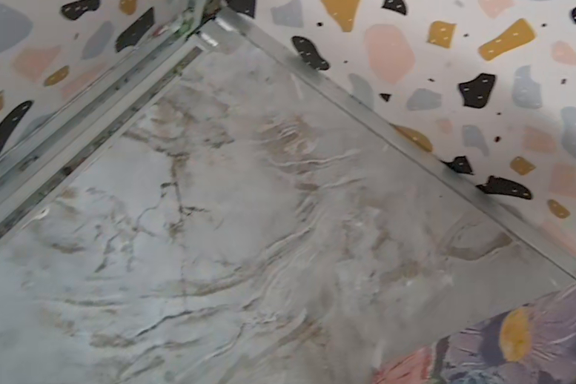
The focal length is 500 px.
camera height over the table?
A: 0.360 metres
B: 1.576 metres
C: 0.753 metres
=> A: 0.360 metres
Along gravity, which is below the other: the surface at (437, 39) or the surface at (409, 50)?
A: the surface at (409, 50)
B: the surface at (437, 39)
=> A: the surface at (409, 50)
